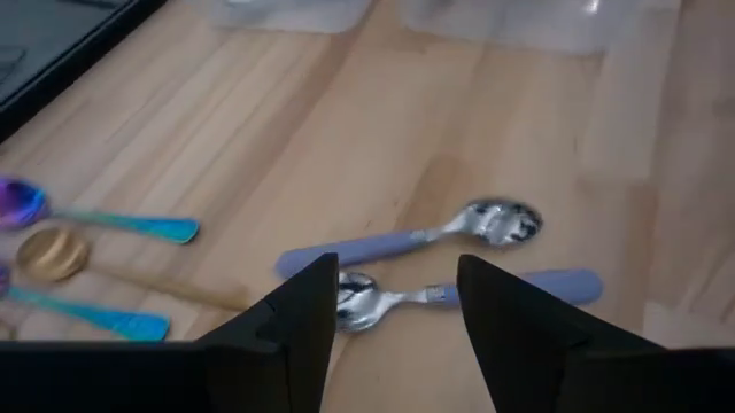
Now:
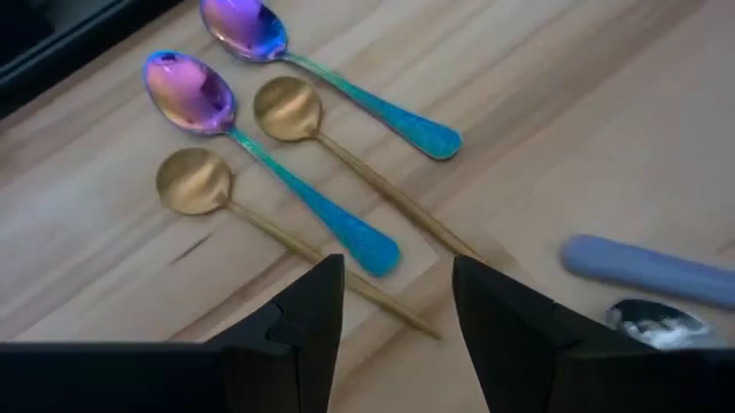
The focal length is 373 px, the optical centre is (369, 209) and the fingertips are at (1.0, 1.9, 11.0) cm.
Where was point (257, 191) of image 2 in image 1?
[43, 327]
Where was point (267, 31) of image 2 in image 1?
[21, 200]
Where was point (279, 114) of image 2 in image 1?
[40, 261]
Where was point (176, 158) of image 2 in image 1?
out of view
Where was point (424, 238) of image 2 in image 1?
[184, 304]
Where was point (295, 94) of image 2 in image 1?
[52, 242]
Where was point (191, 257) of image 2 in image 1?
out of view
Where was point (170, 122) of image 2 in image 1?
out of view
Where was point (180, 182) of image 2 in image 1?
out of view
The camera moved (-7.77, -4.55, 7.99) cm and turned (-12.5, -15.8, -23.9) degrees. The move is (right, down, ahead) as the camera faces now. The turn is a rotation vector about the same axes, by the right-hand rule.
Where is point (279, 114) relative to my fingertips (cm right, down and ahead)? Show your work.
In image 1: (40, 261)
Lens distortion: small
Without the rotation = (40, 261) rotated by (12.5, 15.8, 23.9) degrees = (203, 80)
Shift in x = 203 - 279 = -76 px
Pixels from centre = 203 - 369 = -166 px
Depth = (focal length * move right - pixels from centre * move ahead) / shift = (373 * (-7.77) - (-166) * 7.99) / (-76) = (-2898.21 - (-1326.34)) / (-76) = -1571.87 / (-76) = 20.7 cm
Right of the camera = (x - centre x) * depth / focal length = (279 - 369) * 20.7 / 373 = -5.0 cm
Down from the camera = (y - centre y) * depth / focal length = (114 - 209) * 20.7 / 373 = -5.3 cm
Offset = (right, down, depth) - fingertips = (-5.0, -5.3, 20.7) - (1.0, 1.9, 11.0) = (-6.0, -7.2, 9.7) cm
Between the fingers? no
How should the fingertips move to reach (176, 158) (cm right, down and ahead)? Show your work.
In image 1: out of view, so can't triangulate
Depth ≈ 20.7 cm
Right of the camera = (x - centre x) * depth / focal length = (176 - 369) * 20.7 / 373 = -10.7 cm
Down from the camera = (y - centre y) * depth / focal length = (158 - 209) * 20.7 / 373 = -2.8 cm
Offset = (right, down, depth) - fingertips = (-10.7, -2.8, 20.7) - (1.0, 1.9, 11.0) = (-11.7, -4.7, 9.7) cm
Between the fingers? no
